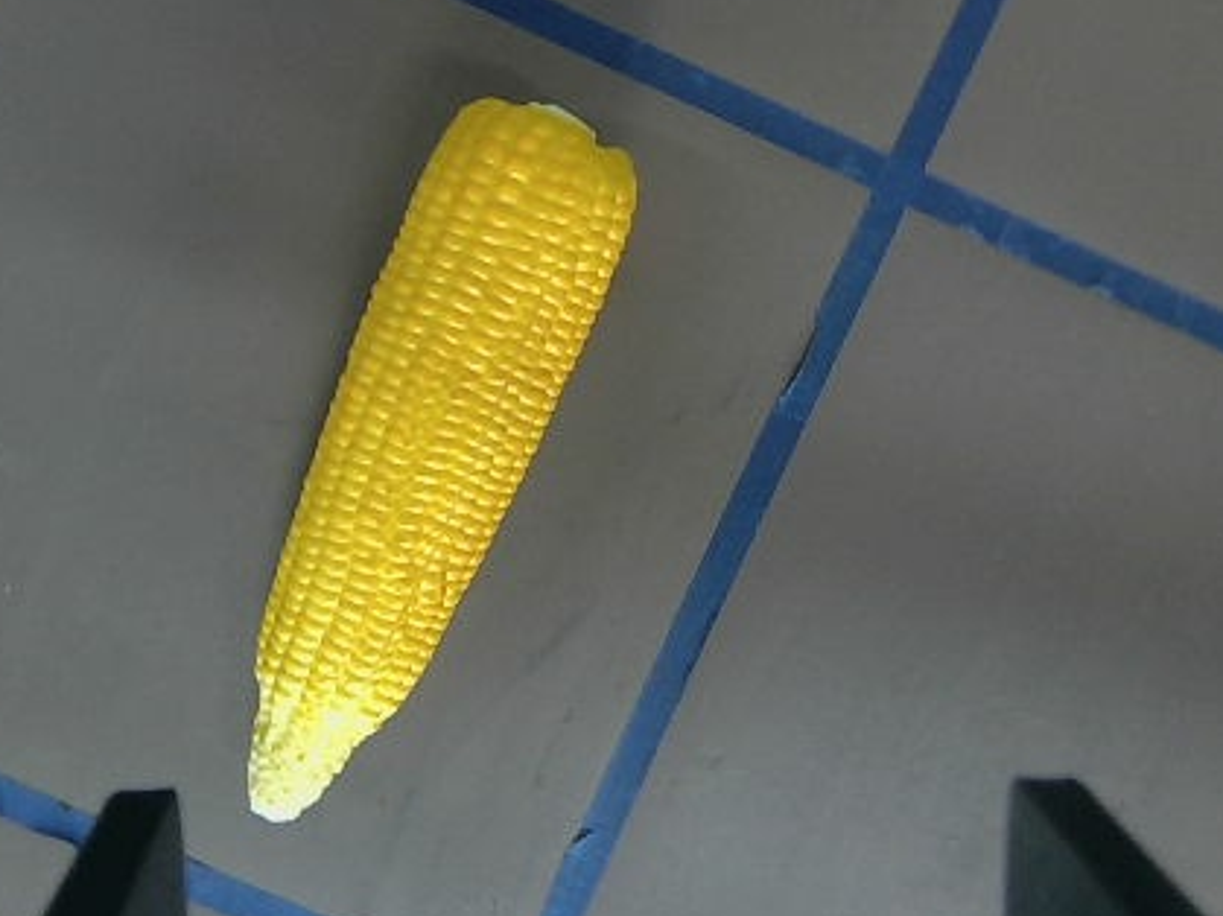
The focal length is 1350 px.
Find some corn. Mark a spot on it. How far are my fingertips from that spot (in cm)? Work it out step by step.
Where the fingertips would meet: pixel (582, 815), depth ≈ 16.0 cm
Corn: pixel (518, 217), depth ≈ 30.0 cm
Forward = object depth − fingertip depth = 30.0 − 16.0 = 14.0 cm
Right of the fingertips ≈ -0.4 cm
Down from the fingertips ≈ -8.2 cm
Straight-line distance = √(forward² + right² + down²) = √(14.0² + (-0.4)² + (-8.2)²) = 16.2 cm
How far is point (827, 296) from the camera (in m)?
0.346
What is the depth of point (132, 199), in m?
0.344
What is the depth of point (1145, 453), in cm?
34.9
